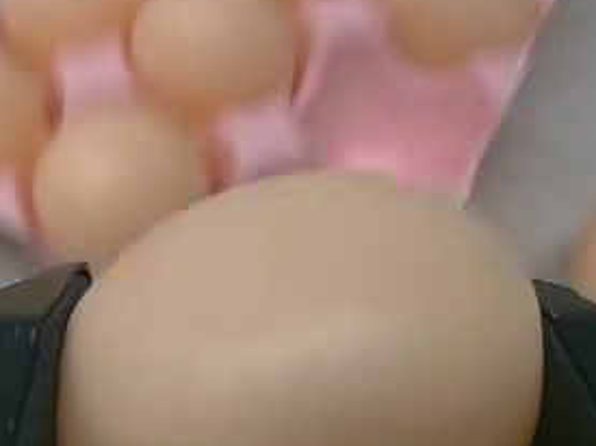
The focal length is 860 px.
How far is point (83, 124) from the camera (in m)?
0.178
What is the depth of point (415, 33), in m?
0.207
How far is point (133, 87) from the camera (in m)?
0.194
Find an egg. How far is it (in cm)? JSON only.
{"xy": [302, 375], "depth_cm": 7.1}
